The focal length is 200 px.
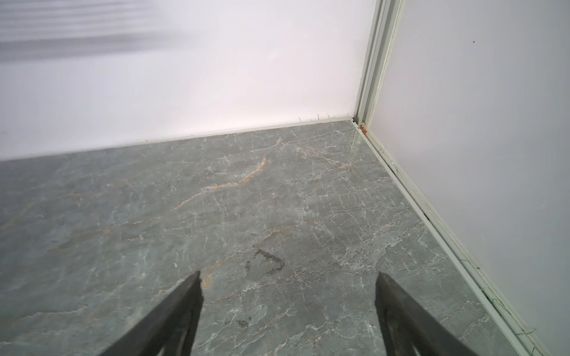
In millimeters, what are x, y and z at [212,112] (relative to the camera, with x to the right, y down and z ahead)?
(-176, -128, 466)

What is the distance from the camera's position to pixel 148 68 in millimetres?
392

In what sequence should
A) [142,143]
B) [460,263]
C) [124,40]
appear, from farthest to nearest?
[142,143] → [124,40] → [460,263]

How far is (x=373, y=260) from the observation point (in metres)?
0.257

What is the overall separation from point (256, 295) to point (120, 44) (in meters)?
0.462

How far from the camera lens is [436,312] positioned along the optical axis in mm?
217

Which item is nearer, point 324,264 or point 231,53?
point 324,264

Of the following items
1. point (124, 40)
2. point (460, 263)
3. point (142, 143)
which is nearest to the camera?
point (460, 263)

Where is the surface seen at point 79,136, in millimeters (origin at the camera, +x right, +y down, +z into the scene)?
(-465, -71, 444)

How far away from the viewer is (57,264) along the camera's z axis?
0.867 ft

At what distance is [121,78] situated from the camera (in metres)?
0.394

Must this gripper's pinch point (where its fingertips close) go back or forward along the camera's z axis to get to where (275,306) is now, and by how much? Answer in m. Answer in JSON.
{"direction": "forward", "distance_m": 0.130}

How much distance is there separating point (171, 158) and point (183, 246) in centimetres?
20.2

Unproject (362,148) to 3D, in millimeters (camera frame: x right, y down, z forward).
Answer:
(153, -44, 414)

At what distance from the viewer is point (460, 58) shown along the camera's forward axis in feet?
0.873

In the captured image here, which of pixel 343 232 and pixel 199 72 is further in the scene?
pixel 199 72

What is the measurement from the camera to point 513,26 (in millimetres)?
210

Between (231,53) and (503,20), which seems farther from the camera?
(231,53)

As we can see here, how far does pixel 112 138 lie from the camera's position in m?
0.454

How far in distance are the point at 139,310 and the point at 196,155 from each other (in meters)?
0.259

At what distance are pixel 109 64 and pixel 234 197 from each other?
0.344 m

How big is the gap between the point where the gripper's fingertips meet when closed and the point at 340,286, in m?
0.174

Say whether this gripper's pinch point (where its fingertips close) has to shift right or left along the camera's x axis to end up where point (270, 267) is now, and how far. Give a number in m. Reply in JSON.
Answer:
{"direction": "left", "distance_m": 0.021}

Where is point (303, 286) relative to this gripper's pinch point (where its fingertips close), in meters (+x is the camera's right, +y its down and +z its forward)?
(0.020, 0.078, 0.143)

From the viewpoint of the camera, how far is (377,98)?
0.447 meters

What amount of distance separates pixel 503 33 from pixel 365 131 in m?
0.279

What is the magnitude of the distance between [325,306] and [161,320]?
0.202 meters
